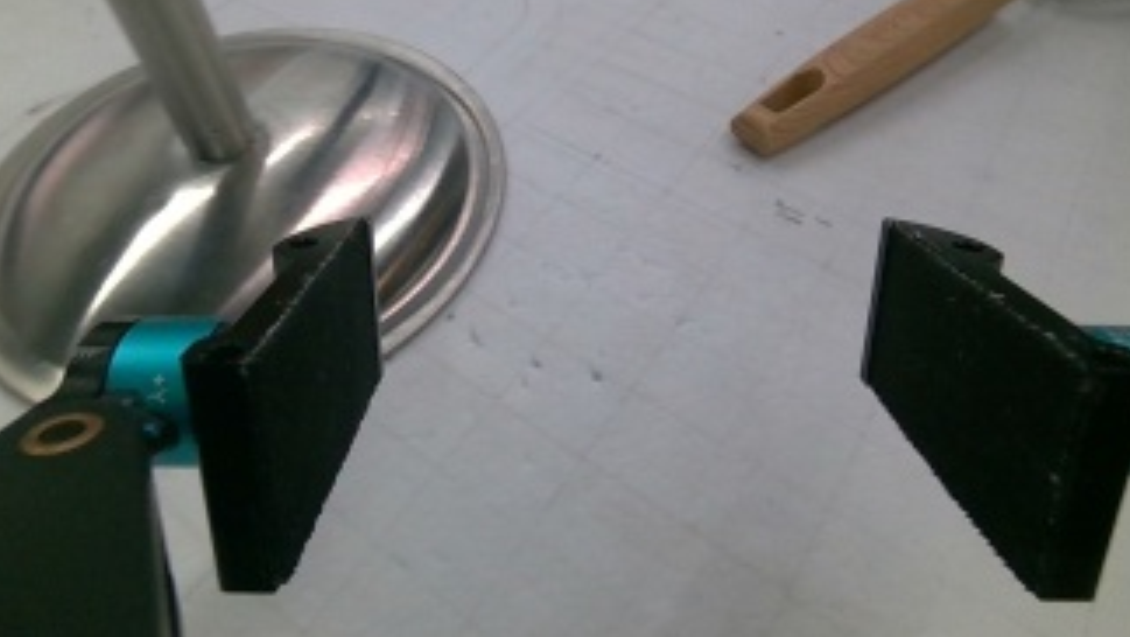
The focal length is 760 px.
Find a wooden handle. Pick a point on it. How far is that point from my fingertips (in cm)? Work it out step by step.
Where the fingertips would meet: pixel (618, 273), depth ≈ 11.2 cm
Wooden handle: pixel (928, 22), depth ≈ 23.6 cm
Forward = object depth − fingertip depth = 23.6 − 11.2 = 12.4 cm
Right of the fingertips ≈ 10.9 cm
Down from the fingertips ≈ -7.1 cm
Straight-line distance = √(forward² + right² + down²) = √(12.4² + 10.9² + (-7.1)²) = 18.0 cm
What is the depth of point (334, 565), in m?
0.15
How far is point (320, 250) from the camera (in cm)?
9.3
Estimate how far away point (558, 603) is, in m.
0.14
